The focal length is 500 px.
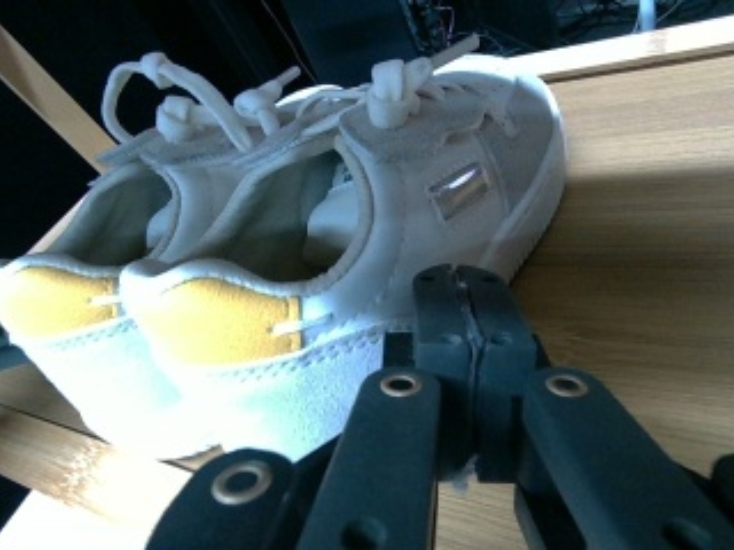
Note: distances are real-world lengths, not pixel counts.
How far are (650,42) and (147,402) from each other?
0.720 ft

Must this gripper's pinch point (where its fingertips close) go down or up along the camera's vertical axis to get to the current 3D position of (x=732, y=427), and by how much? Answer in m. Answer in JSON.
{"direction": "down", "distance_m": 0.025}

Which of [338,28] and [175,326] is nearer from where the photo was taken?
[175,326]

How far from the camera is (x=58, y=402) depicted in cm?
20.0

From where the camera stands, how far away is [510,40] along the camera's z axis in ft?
5.649

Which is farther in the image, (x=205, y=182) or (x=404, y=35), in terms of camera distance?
(x=404, y=35)

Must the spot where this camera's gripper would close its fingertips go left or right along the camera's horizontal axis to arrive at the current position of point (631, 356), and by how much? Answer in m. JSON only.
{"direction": "right", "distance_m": 0.045}

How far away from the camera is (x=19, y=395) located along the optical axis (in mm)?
215

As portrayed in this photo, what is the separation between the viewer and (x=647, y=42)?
0.190 meters

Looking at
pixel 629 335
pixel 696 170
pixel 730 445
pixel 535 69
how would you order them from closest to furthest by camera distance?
pixel 730 445, pixel 629 335, pixel 696 170, pixel 535 69

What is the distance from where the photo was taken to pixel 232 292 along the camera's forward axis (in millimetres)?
94

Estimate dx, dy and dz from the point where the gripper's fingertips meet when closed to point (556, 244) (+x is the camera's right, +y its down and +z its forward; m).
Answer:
(0.039, -0.016, 0.037)

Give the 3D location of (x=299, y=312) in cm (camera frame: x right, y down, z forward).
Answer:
(-1.3, 0.7, 9.7)

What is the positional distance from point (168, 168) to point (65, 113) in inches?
9.48

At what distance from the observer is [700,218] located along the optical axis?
0.131m

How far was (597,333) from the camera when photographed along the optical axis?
123 millimetres

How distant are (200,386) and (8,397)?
0.165 metres

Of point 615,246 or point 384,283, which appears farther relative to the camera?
point 615,246

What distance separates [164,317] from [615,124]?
16.0 cm

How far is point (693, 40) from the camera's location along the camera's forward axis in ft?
0.583

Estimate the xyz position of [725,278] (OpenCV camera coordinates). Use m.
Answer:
(0.090, 0.001, 0.117)

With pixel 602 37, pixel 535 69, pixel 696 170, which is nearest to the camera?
pixel 696 170

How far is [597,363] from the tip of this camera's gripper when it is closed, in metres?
0.042

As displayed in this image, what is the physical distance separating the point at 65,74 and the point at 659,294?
1.464 metres

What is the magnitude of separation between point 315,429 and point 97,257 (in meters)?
0.084

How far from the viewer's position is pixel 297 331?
0.321ft

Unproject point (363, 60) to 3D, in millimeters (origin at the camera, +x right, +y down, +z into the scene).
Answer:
(-7, -660, 1535)
